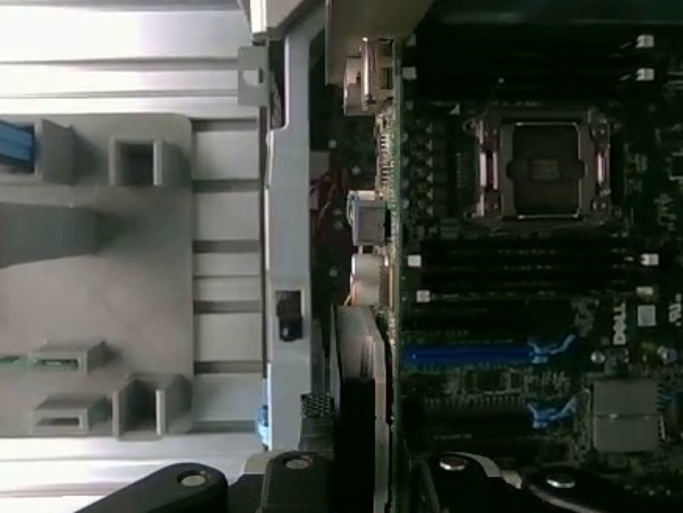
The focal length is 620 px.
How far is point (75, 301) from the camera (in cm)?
39.8
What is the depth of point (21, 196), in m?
0.40
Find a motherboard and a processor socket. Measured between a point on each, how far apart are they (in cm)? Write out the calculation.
Motherboard: pixel (568, 172), depth: about 39.0 cm
Processor socket: pixel (541, 158), depth: about 38.9 cm
Offset across the image: about 1.9 cm
Depth offset = 39.0 - 38.9 = 0.1 cm
Total distance = sqrt(offset across the image^2 + depth offset^2) = sqrt(1.9^2 + 0.1^2) = 1.9 cm
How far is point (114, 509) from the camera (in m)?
0.09
